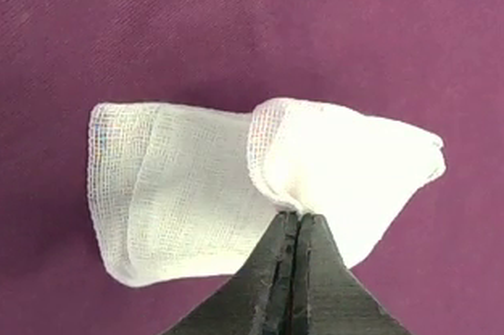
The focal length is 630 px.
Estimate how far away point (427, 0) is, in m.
0.206
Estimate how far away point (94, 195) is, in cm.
15.2
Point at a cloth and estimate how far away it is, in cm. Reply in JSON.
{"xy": [189, 182], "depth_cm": 16.4}
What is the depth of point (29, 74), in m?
0.137
